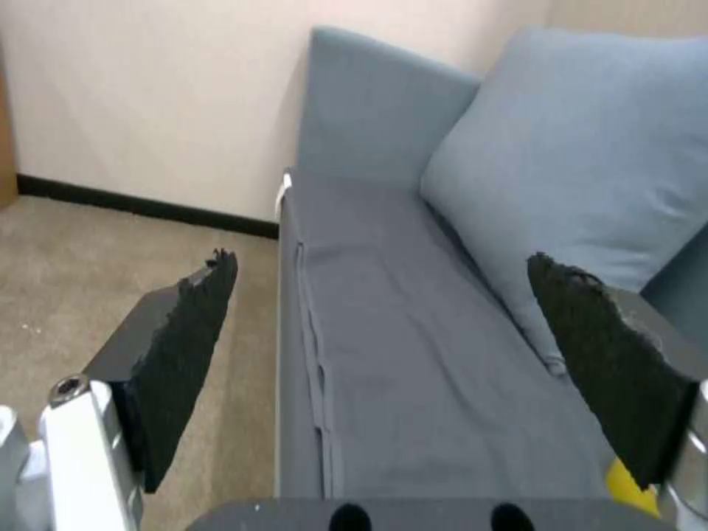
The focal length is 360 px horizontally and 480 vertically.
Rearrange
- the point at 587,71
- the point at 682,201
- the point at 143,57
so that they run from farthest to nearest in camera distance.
the point at 143,57, the point at 587,71, the point at 682,201

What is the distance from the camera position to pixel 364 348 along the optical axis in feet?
1.653

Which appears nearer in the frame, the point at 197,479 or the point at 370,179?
the point at 197,479

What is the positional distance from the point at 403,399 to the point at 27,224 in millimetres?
1192

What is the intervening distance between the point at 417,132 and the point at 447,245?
0.373m

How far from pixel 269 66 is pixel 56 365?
0.831 metres

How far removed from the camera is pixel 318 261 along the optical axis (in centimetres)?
64.6

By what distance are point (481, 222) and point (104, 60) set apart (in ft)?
3.676

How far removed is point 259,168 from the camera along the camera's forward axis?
1268 mm

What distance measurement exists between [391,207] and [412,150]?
23.8cm

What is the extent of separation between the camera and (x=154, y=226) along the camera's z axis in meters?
1.206

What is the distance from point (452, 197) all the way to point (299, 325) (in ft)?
1.813

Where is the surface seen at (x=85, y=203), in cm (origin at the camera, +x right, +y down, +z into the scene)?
(-89.9, -16.2, 118.6)

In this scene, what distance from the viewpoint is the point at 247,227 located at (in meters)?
1.335

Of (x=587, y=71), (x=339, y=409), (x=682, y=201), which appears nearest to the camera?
(x=339, y=409)

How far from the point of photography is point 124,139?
1.143 meters

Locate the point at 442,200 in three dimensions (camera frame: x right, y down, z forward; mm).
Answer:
(234, -135, 968)

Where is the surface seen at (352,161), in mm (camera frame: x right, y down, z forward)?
(-8, -250, 1130)

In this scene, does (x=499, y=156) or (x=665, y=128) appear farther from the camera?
(x=499, y=156)

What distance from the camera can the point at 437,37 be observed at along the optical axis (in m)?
1.207

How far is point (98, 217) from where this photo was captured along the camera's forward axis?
3.778ft

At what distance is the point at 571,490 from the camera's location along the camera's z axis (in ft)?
1.397

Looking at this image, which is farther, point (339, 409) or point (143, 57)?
point (143, 57)
